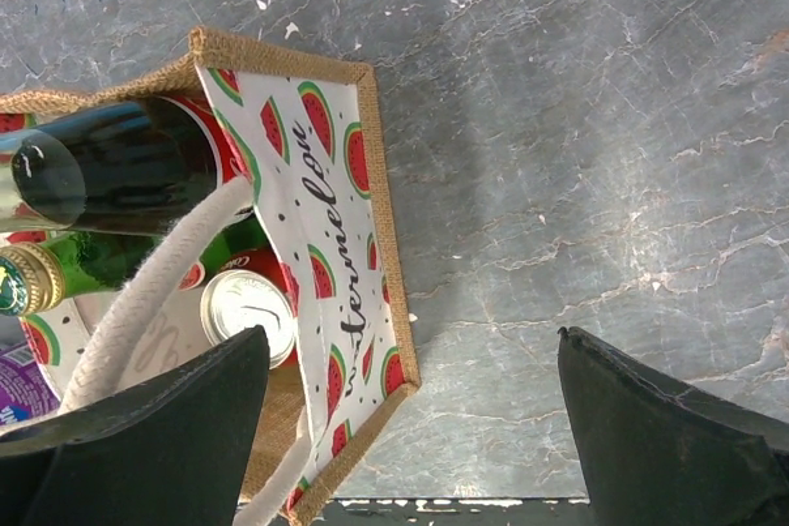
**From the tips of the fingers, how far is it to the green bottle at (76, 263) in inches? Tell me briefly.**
6.1 in in a straight line.

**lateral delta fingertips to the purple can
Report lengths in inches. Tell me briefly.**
About 10.9 in to the left, I think.

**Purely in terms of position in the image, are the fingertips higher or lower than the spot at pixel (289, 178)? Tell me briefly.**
In the image, the fingertips appear lower than the spot at pixel (289, 178).

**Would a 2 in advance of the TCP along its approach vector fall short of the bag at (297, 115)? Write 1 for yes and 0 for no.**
1

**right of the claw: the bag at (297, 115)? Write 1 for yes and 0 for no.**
0

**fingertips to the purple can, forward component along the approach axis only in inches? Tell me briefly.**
Roughly 3.4 in.

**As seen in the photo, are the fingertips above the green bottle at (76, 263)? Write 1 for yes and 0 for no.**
0.

